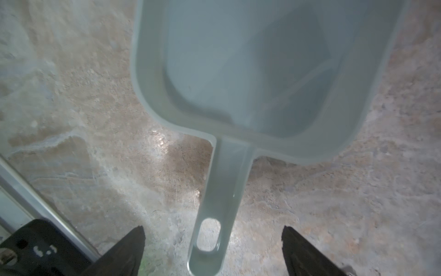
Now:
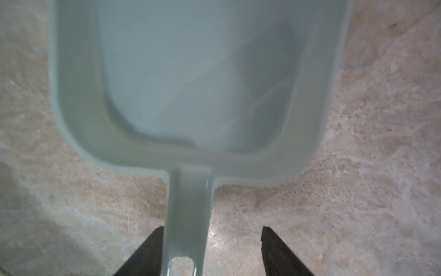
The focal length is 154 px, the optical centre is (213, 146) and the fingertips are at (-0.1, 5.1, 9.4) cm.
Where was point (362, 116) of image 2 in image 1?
[410, 97]
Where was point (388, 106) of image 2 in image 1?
[439, 86]
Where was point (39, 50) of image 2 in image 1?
[114, 43]
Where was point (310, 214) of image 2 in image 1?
[347, 197]
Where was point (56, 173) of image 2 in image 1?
[120, 148]
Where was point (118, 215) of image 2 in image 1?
[168, 188]
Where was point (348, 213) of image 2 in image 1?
[389, 197]
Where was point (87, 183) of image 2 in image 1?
[144, 158]
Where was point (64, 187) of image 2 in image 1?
[126, 160]
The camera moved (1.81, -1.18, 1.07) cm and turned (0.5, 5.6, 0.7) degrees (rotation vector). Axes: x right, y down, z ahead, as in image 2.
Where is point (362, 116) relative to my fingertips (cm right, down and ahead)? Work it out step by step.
Same point in image 1: (410, 97)
Lens distortion: small
Without the rotation = (410, 97) rotated by (-0.5, -5.6, -0.7) degrees = (374, 102)
Parallax in y = 102 - 116 = -14 px
Pixels from centre = 102 - 146 = -44 px
Depth = (focal length * move down - pixels from centre * move ahead) / parallax = (154 * (-1.18) - (-44) * 1.07) / (-14) = (-181.72 - (-47.08)) / (-14) = -134.64 / (-14) = 9.6 cm
Right of the camera = (x - centre x) * depth / focal length = (362 - 213) * 9.6 / 154 = 9.3 cm
Down from the camera = (y - centre y) * depth / focal length = (116 - 146) * 9.6 / 154 = -1.9 cm
Offset = (right, down, depth) - fingertips = (9.3, -1.9, 9.6) - (-0.1, 5.1, 9.4) = (9.4, -7.0, 0.2) cm
Between the fingers? no
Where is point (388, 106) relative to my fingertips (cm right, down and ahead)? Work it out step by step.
Same point in image 1: (439, 86)
Lens distortion: small, but non-square pixels can throw off triangulation
Estimated depth ~ 10.0 cm
Right of the camera ~ 11.4 cm
Down from the camera ~ -2.4 cm
Offset = (right, down, depth) - fingertips = (11.4, -2.4, 10.0) - (-0.1, 5.1, 9.4) = (11.5, -7.5, 0.6) cm
Between the fingers? no
